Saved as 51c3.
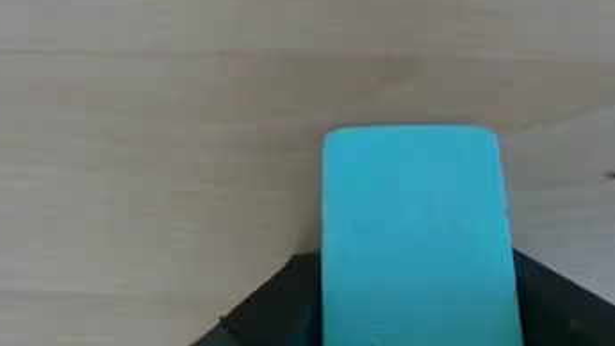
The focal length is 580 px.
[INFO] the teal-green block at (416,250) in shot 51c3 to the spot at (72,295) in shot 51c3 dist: 7.3 centimetres.
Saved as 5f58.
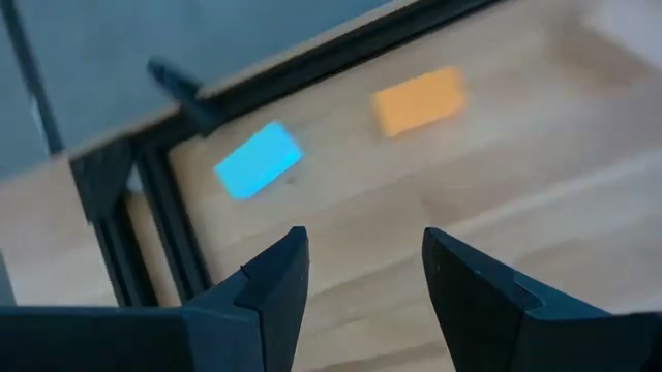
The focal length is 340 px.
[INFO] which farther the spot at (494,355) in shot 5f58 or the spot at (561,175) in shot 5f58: The spot at (561,175) in shot 5f58.
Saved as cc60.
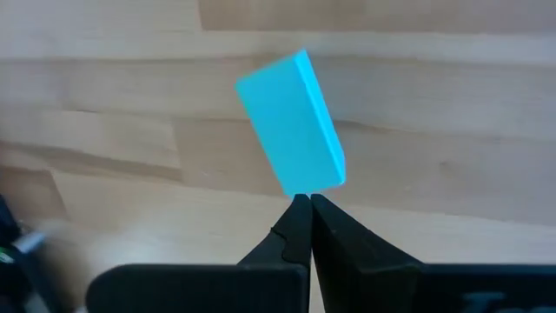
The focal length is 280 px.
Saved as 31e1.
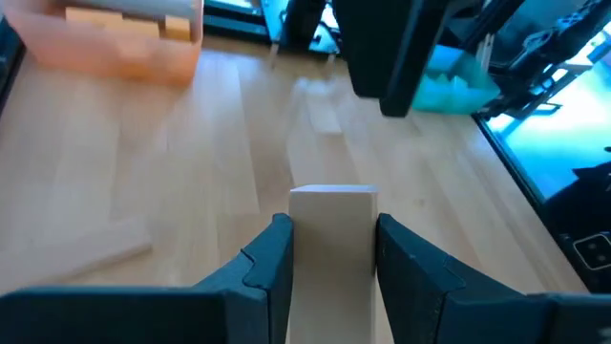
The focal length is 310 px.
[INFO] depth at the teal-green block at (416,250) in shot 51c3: 9.2 centimetres.
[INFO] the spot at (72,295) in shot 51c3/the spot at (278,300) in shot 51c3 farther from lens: The spot at (72,295) in shot 51c3.
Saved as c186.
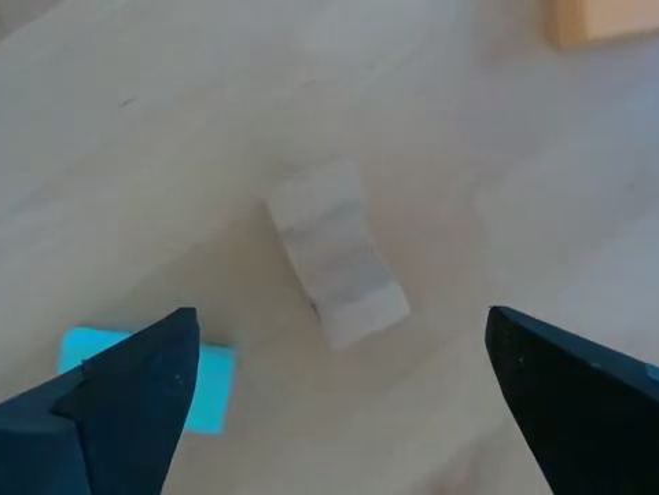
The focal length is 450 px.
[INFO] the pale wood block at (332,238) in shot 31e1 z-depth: 10.5 centimetres.
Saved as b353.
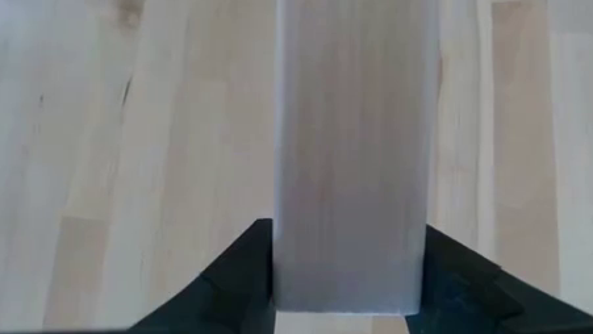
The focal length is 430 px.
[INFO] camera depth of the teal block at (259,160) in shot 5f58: 26.3 centimetres.
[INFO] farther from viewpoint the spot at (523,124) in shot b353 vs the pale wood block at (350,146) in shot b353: The spot at (523,124) in shot b353.
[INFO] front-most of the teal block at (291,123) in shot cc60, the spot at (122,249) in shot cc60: The teal block at (291,123) in shot cc60.
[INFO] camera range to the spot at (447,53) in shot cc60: 12.6 centimetres.
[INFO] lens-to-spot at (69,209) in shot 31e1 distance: 27.7 centimetres.
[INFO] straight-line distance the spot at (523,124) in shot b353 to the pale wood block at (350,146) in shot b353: 33.3 centimetres.
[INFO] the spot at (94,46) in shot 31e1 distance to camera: 35.1 centimetres.
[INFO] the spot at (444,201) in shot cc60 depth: 15.5 centimetres.
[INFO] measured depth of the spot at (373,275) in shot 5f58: 26.9 centimetres.
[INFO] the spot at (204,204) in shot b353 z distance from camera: 37.9 centimetres.
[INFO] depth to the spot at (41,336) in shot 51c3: 12.5 centimetres.
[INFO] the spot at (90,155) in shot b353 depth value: 40.1 centimetres.
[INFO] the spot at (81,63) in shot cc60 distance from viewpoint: 16.3 centimetres.
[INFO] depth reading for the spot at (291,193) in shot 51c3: 10.9 centimetres.
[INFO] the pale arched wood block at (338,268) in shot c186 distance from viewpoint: 17.8 centimetres.
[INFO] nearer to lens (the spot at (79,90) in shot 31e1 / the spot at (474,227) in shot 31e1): The spot at (79,90) in shot 31e1.
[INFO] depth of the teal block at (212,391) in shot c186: 16.3 centimetres.
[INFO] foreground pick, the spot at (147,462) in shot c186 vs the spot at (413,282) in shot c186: The spot at (147,462) in shot c186.
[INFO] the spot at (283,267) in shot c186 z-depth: 17.3 centimetres.
